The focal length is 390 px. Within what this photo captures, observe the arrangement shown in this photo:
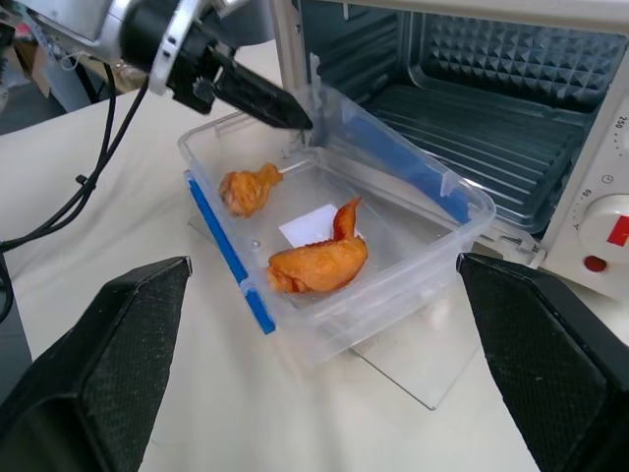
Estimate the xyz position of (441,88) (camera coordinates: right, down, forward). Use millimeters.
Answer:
(156, -171, 451)

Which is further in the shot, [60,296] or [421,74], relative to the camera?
[421,74]

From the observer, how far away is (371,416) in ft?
0.750

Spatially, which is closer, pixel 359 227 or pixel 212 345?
pixel 212 345

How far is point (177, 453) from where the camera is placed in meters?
0.227

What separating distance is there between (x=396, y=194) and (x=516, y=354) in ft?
0.885

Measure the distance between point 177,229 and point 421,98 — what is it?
0.299m

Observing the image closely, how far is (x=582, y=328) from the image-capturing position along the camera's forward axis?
0.063 m

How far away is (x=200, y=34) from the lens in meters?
0.241

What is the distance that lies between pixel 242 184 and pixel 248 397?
17.1cm

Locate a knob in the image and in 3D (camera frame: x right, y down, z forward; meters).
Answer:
[610,221], at (0.174, -0.007, 0.220)

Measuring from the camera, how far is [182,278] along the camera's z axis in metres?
0.095

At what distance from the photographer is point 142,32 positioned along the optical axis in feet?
0.763

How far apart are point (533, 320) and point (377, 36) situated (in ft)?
1.349

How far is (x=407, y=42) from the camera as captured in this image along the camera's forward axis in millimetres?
445

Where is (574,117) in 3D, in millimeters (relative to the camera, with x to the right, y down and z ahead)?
(259, -114, 373)

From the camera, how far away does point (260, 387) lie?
0.251 m
